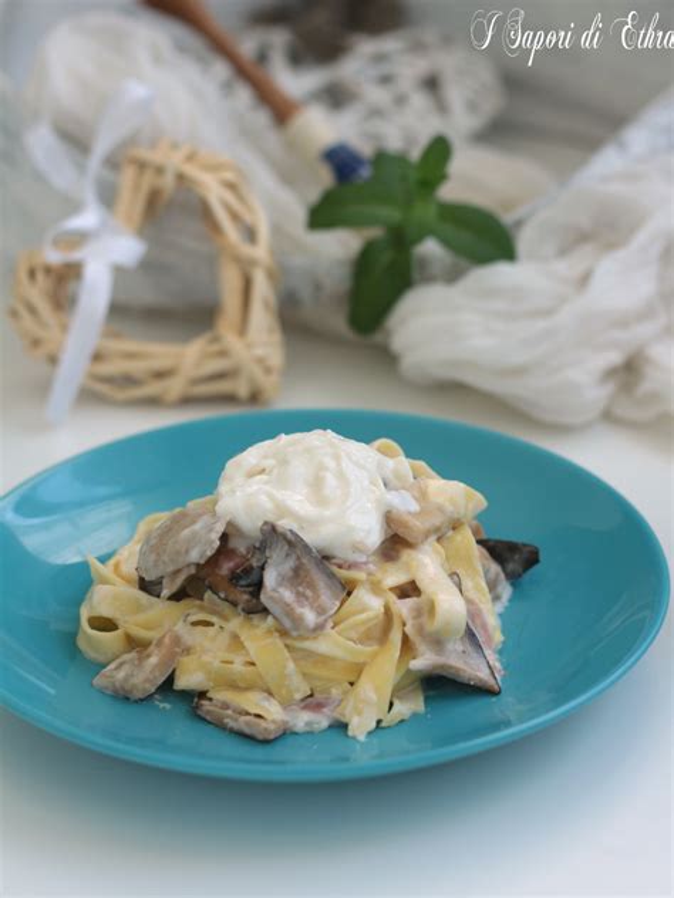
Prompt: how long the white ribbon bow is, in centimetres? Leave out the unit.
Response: 16.4

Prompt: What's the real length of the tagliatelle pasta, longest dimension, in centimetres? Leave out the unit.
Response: 14.0

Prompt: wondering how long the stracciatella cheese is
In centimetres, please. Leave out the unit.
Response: 6.9

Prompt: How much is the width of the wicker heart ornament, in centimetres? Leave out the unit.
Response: 13.0

